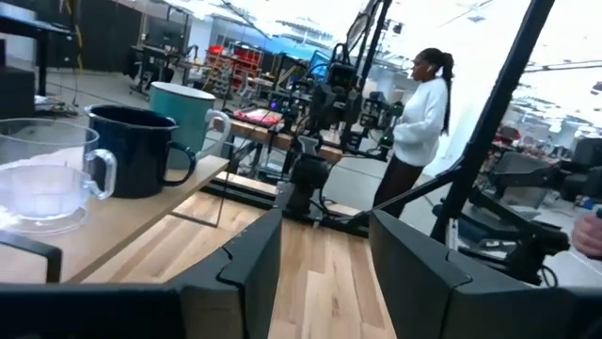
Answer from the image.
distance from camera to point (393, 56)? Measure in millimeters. 4437 mm
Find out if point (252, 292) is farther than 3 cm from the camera Yes
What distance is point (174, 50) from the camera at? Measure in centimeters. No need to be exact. 452 cm
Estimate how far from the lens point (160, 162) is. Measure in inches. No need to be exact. 15 in
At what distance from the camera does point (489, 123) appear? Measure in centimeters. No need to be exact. 67 cm
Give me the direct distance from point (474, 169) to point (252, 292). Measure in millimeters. 751 mm
